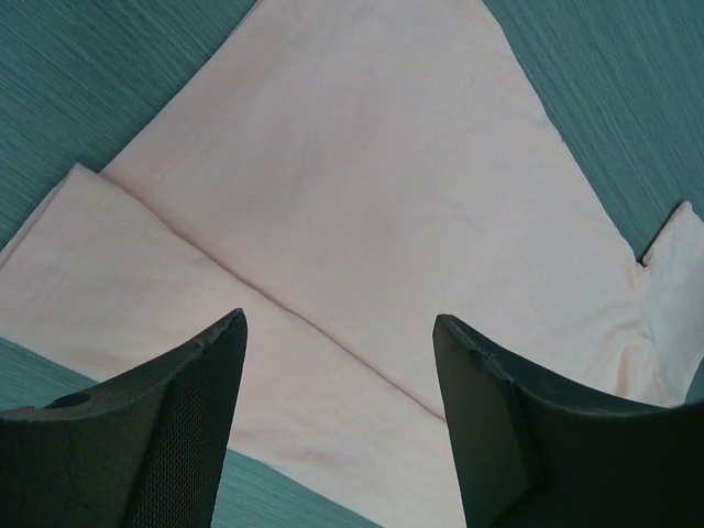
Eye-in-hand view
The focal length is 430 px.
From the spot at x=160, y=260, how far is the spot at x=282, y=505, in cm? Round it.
About 21 centimeters, straight-line.

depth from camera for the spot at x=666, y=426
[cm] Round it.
It's about 5 centimeters away.

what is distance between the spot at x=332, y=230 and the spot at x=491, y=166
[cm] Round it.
It's about 14 centimeters.

